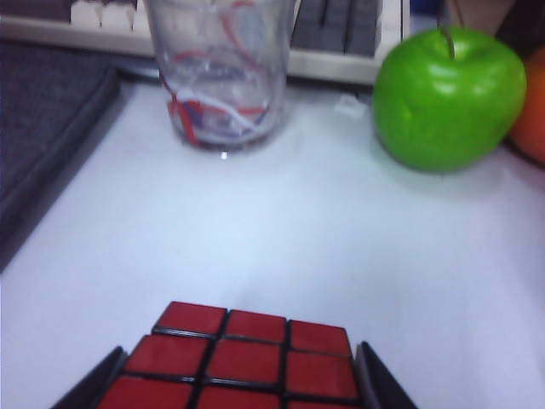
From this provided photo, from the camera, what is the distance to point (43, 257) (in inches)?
7.40

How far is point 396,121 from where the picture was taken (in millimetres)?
216

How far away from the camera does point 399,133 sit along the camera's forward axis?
0.218m

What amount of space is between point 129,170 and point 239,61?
0.304 ft

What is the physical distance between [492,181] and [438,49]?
0.288 feet

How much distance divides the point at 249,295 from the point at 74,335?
0.246 feet

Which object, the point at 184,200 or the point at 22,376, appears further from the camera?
the point at 184,200

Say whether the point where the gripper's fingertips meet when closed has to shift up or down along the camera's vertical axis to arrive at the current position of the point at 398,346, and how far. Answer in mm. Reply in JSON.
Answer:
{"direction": "down", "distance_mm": 24}

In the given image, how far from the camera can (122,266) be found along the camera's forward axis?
187mm

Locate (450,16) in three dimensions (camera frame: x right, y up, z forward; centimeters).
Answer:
(15.0, 16.2, 33.8)

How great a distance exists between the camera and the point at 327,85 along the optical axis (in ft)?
0.996

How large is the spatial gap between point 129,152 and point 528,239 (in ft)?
0.770

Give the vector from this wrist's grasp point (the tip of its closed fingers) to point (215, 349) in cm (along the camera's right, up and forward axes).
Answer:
(-0.7, 0.0, 0.4)

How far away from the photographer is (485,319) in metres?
0.178

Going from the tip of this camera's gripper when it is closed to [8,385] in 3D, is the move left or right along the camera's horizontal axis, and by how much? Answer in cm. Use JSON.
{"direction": "left", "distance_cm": 9.5}

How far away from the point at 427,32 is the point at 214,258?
17.4cm

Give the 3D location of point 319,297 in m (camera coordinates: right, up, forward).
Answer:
(0.020, -0.044, 0.181)

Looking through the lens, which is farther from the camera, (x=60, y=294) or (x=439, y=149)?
(x=439, y=149)

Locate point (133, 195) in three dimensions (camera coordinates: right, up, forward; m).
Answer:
(-0.081, 0.004, 0.217)

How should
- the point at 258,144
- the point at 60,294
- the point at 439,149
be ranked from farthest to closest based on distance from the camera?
the point at 258,144, the point at 439,149, the point at 60,294

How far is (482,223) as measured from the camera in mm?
216

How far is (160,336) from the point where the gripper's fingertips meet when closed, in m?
0.023

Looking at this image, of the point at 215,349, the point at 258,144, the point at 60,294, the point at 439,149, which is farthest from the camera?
the point at 258,144

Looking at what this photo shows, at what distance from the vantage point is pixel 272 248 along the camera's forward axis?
7.79 inches

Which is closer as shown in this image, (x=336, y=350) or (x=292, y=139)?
(x=336, y=350)

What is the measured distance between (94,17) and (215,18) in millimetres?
153

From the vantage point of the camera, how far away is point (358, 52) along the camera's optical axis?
0.861 feet
